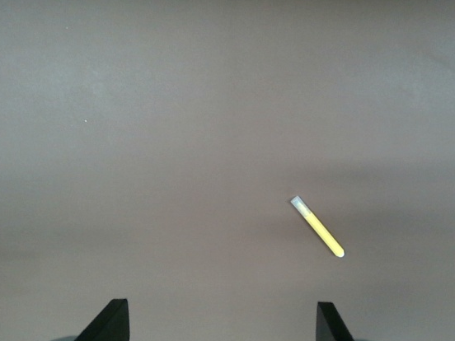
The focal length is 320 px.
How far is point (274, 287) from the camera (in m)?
0.56
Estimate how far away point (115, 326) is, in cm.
13.5
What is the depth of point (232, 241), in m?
0.54
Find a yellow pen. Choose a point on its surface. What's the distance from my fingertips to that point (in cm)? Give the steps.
Where the fingertips would meet: at (225, 307), depth ≈ 16.4 cm
Yellow pen: at (316, 226), depth ≈ 53.3 cm
Forward = object depth − fingertip depth = 53.3 − 16.4 = 36.9 cm
Right of the fingertips ≈ 12.8 cm
Down from the fingertips ≈ -0.1 cm
Straight-line distance = √(forward² + right² + down²) = √(36.9² + 12.8² + (-0.1)²) = 39.1 cm
